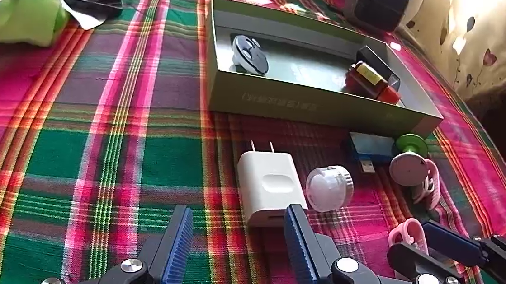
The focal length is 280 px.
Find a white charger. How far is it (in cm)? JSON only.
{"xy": [269, 188], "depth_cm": 14.6}
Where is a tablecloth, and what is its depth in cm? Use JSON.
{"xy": [56, 150], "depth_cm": 15.0}
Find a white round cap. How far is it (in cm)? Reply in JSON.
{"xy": [330, 187], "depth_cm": 15.2}
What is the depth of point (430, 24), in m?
0.577
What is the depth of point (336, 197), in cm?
15.2
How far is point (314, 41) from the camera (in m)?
0.316
